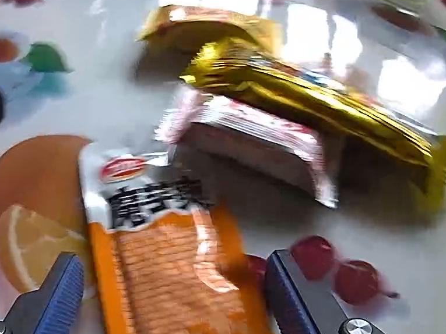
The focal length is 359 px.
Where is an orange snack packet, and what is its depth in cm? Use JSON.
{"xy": [184, 292], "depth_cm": 11.3}
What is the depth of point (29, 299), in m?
0.086
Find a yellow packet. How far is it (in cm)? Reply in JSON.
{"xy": [207, 24], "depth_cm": 17.3}
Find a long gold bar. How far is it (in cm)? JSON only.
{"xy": [319, 105], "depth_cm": 13.4}
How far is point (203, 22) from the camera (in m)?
0.172
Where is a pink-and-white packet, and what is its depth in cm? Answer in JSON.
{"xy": [261, 141], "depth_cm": 13.0}
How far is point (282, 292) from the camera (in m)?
0.096
